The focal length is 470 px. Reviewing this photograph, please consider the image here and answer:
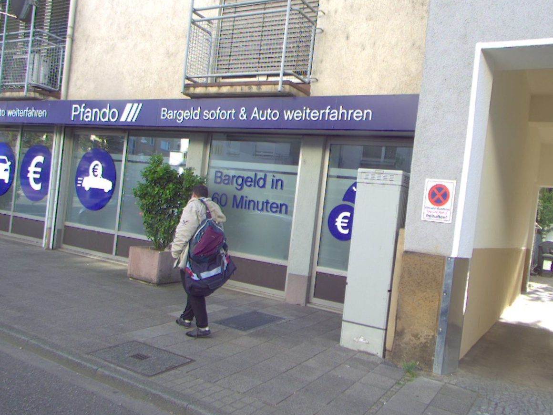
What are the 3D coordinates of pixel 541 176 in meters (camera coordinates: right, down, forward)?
(7.62, -0.86, 12.96)

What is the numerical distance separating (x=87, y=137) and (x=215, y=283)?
273 inches

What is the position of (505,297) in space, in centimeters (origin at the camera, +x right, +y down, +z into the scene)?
(423, 160, 831)

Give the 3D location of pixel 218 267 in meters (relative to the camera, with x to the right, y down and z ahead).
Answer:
(-0.59, 0.59, 4.83)

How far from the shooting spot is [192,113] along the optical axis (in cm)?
762

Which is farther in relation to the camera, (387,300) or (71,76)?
(71,76)

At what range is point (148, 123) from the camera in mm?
8143

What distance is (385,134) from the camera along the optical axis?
614cm

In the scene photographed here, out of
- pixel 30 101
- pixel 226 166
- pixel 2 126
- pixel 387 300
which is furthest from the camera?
pixel 2 126

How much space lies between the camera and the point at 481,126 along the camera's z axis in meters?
4.49

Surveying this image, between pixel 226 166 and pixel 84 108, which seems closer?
pixel 226 166

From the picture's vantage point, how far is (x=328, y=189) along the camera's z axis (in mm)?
6881

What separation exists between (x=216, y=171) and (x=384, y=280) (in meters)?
4.05

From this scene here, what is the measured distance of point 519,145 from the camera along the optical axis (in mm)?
7921

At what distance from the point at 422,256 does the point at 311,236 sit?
252 centimetres

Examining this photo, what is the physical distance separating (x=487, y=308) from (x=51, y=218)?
27.8 ft

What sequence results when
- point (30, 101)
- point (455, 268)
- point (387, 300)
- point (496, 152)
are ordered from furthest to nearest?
point (30, 101)
point (496, 152)
point (387, 300)
point (455, 268)

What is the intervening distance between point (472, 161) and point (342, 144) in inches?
102

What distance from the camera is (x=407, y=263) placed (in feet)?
15.2

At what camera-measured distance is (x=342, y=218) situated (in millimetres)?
6705

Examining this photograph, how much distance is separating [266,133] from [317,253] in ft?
6.31

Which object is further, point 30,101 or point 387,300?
point 30,101

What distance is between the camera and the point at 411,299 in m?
4.54
